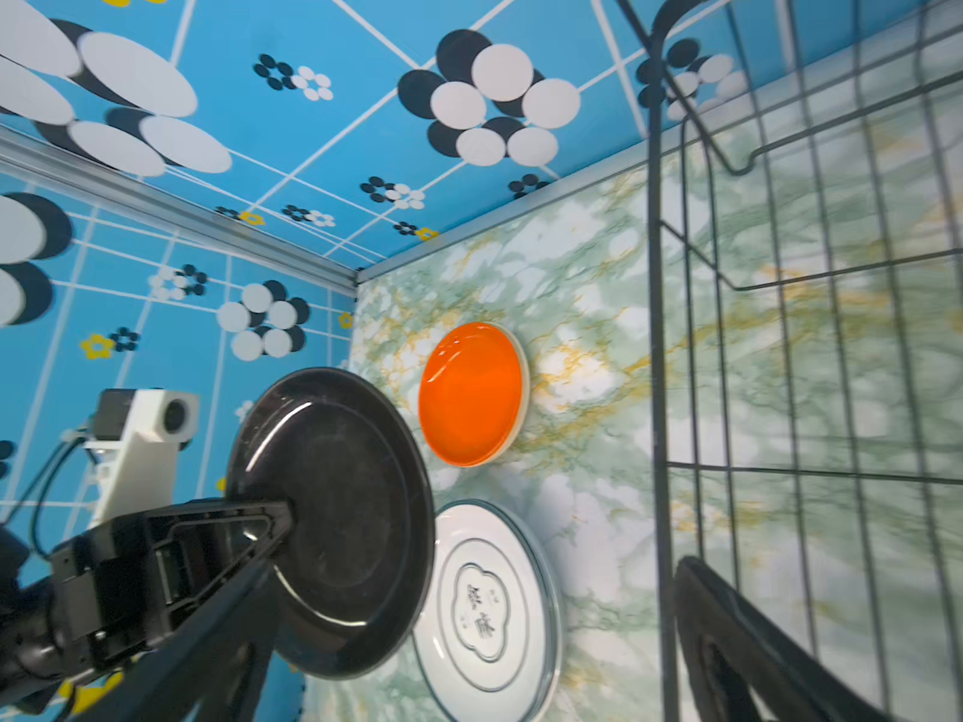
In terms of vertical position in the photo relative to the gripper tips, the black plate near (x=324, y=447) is further up.
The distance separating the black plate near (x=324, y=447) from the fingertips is 17.1 centimetres.
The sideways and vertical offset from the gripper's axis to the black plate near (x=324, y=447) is 8.7 centimetres to the left and 6.8 centimetres down.
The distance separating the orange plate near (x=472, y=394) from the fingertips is 35.8 centimetres.
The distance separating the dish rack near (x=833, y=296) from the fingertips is 31.2 centimetres.
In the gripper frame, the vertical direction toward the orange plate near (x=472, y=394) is down.
